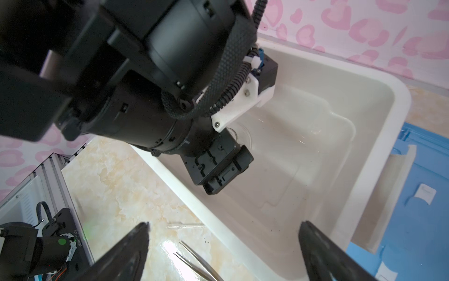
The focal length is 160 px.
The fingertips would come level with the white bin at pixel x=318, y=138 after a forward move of 20.0 cm.
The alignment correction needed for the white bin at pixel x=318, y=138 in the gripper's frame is 18.1 cm to the right and 4.0 cm down.
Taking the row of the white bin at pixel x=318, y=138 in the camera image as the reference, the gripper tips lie below it.
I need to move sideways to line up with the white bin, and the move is 18.1 cm to the right.
